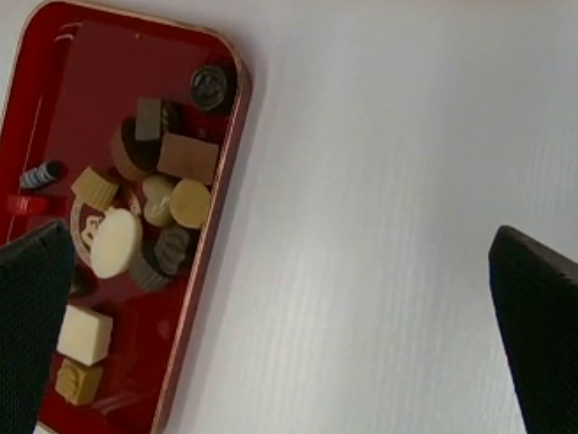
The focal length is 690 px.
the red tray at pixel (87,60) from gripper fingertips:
0.300 m
